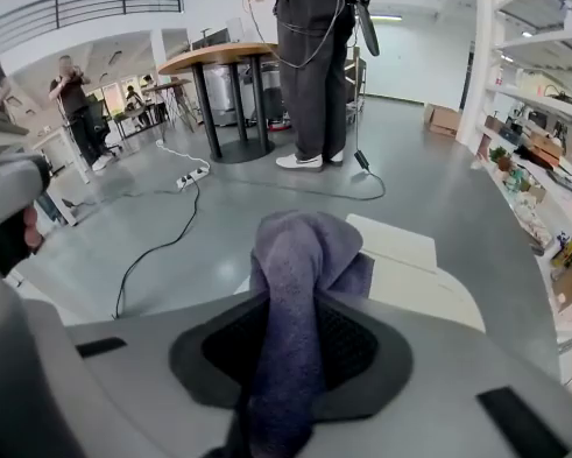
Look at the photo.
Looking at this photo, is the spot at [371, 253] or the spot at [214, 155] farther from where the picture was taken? the spot at [214, 155]
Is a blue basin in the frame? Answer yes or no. no
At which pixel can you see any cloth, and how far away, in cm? [301, 261], 10.5 centimetres
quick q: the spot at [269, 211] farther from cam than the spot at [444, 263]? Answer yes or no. yes
